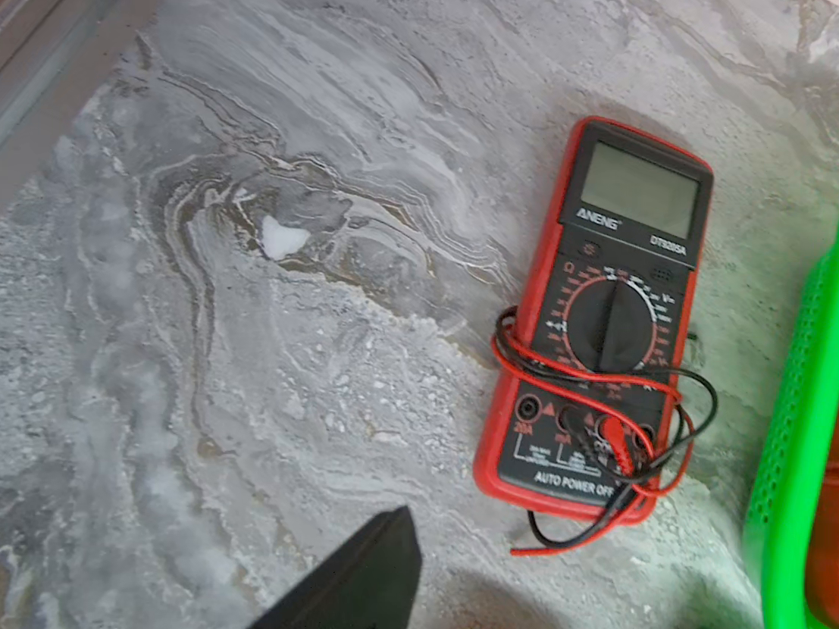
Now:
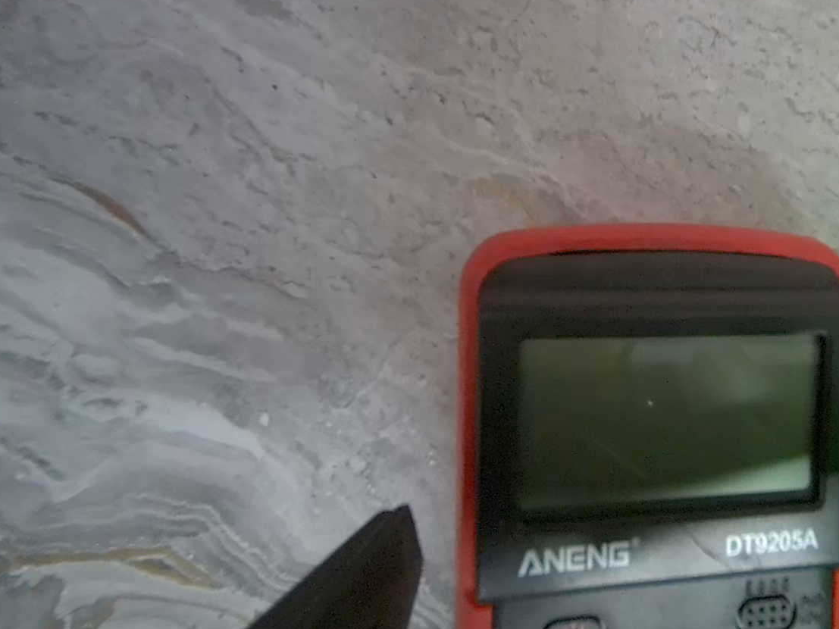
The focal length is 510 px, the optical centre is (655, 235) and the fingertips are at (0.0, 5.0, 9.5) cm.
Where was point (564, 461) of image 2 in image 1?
[600, 186]
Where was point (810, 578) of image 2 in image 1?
[680, 269]
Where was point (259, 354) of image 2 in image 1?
[467, 144]
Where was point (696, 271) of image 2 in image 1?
[658, 146]
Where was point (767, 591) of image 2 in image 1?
[664, 268]
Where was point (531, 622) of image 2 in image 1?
[576, 236]
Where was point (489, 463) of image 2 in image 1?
[573, 178]
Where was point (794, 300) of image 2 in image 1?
[691, 168]
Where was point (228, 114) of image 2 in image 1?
[485, 56]
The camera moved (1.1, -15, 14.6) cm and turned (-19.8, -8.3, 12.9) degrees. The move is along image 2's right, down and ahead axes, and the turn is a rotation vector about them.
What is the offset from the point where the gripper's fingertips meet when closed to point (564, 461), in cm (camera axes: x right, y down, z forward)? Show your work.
Match in image 1: (600, 186)
Lens distortion: small
Corrected for the turn = (600, 186) rotated by (19.8, 8.3, -12.9) degrees = (641, 3)
Disparity in y = 3 - 461 = -458 px
Pixels from centre = 3 - 235 = -232 px
Depth = (focal length * move down - pixels from centre * move ahead) / disparity = (510 * (-15) - (-232) * 14.6) / (-458) = (-7650 - (-3387.2)) / (-458) = -4262.8 / (-458) = 9.3 cm
Right of the camera ~ -1.7 cm
Down from the camera ~ 3.8 cm
From the fingertips = (right, down, depth) - fingertips = (-1.7, 3.8, 9.3) - (0.0, 5.0, 9.5) = (-1.7, -1.2, -0.2) cm
Is that point where the fingertips would close? maybe
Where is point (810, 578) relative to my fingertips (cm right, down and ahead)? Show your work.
Match in image 1: (680, 269)
Lens distortion: small
Corrected for the turn = (680, 269) rotated by (19.8, 8.3, -12.9) degrees = (744, 73)
Disparity in y = 73 - 578 = -505 px
Pixels from centre = 73 - 235 = -162 px
Depth = (focal length * move down - pixels from centre * move ahead) / disparity = (510 * (-15) - (-162) * 14.6) / (-505) = (-7650 - (-2365.2)) / (-505) = -5284.8 / (-505) = 10.5 cm
Right of the camera ~ 3.2 cm
Down from the camera ~ 6.6 cm
From the fingertips = (right, down, depth) - fingertips = (3.2, 6.6, 10.5) - (0.0, 5.0, 9.5) = (3.2, 1.6, 1.0) cm
Is that point where the fingertips would close? no
